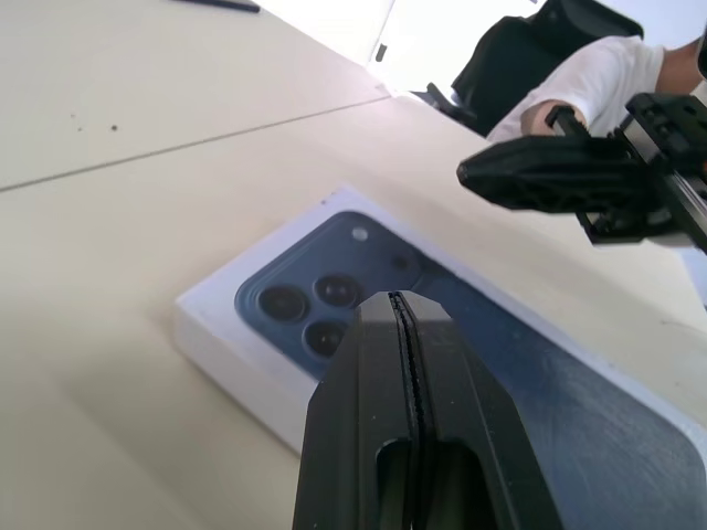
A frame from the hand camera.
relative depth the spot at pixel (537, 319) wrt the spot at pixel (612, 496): 5.5 centimeters.
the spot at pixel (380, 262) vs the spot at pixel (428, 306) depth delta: 8.9 centimeters.
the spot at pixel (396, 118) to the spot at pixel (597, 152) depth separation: 32.3 centimeters.
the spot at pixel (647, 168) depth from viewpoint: 17.8 centimeters.
